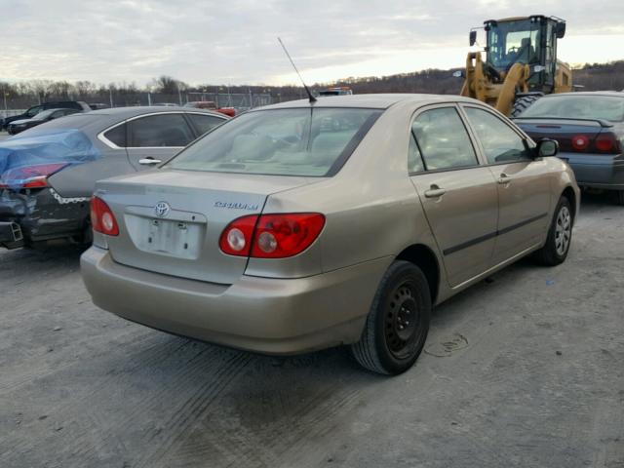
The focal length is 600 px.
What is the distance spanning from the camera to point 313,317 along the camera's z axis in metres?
2.79

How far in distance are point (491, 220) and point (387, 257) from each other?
133cm

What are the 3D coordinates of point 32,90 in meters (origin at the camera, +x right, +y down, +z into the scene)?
(-27.97, -14.40, 59.69)

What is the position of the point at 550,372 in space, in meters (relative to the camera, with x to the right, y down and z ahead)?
(1.36, 0.79, 3.39)

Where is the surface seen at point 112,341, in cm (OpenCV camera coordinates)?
(-135, 73, 403)

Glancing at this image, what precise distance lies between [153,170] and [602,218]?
5.98m

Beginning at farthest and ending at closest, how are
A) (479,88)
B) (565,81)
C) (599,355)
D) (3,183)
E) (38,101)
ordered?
(38,101) → (565,81) → (479,88) → (3,183) → (599,355)

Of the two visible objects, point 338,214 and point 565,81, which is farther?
point 565,81

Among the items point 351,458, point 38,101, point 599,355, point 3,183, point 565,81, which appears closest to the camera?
point 351,458

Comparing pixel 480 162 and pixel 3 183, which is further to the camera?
pixel 3 183

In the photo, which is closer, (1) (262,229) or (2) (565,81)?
(1) (262,229)

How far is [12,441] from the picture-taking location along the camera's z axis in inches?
113

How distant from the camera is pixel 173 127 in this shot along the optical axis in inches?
260

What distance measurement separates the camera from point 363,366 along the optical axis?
3377mm

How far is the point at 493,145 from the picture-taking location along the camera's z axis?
447 centimetres

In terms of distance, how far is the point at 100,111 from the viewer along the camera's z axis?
646cm

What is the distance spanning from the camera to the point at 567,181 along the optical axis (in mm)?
5402

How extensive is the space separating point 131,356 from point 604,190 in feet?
23.8

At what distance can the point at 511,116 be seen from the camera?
1311 centimetres

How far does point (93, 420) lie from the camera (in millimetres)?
3035

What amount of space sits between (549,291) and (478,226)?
126 cm

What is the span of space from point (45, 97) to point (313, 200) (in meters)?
52.4

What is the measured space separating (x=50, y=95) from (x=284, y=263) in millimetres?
56852
